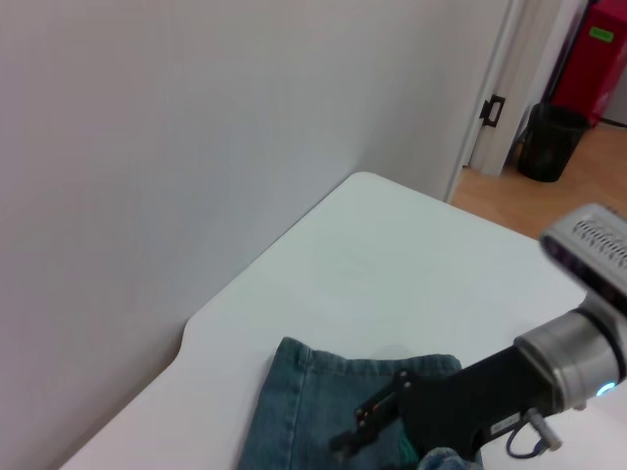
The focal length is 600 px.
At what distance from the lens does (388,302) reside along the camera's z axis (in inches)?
25.88

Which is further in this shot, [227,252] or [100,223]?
[227,252]

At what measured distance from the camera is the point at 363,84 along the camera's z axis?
75.0 cm

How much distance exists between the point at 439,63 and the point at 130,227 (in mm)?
710

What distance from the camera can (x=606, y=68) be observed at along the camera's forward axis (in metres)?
2.377

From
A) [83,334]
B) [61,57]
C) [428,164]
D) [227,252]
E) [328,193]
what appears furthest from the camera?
[428,164]

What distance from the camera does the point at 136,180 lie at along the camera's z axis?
43.9 centimetres

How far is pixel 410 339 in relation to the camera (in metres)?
0.617

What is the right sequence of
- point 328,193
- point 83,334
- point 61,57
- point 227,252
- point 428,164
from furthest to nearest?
point 428,164, point 328,193, point 227,252, point 83,334, point 61,57

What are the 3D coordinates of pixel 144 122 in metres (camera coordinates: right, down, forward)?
(-0.114, -0.081, 0.420)

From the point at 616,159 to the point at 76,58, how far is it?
2.695 metres

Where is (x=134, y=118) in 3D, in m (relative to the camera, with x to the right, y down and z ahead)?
(-0.117, -0.081, 0.410)

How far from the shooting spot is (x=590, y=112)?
2.512 meters

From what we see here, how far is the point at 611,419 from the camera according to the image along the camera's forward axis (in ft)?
1.858

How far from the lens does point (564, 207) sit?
225.2cm

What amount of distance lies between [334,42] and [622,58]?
223.0 cm

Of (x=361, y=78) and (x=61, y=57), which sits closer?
(x=61, y=57)

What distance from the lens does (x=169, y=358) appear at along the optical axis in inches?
23.78

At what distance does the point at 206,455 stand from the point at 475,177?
204.4cm

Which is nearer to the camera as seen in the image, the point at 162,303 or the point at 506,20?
the point at 162,303

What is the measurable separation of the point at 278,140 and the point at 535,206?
1847 millimetres

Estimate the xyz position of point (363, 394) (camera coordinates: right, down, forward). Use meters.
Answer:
(0.053, 0.144, 0.552)

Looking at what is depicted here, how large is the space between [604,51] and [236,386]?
2.345 m
